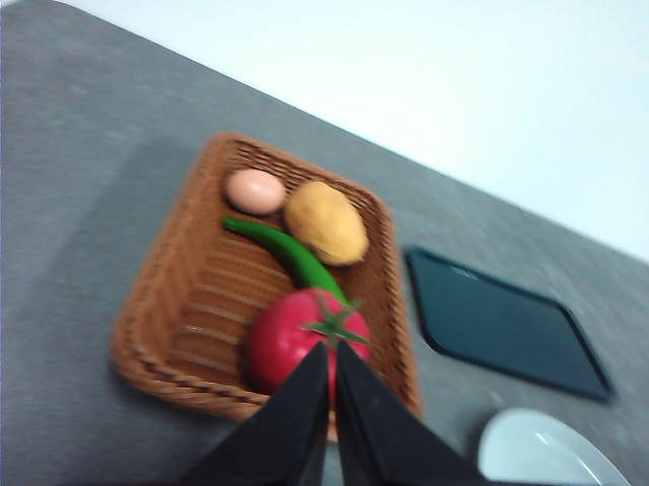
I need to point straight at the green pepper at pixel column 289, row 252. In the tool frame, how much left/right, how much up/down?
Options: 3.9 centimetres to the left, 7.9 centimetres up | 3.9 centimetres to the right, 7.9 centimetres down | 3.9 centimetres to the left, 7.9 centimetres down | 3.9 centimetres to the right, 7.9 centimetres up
3.9 centimetres to the left, 7.9 centimetres down
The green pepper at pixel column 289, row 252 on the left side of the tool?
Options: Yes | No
Yes
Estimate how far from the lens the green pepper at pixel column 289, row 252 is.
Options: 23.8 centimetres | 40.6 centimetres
40.6 centimetres
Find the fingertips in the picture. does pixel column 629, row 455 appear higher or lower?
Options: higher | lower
lower
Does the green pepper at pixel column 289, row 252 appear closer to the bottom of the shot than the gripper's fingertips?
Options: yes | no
no
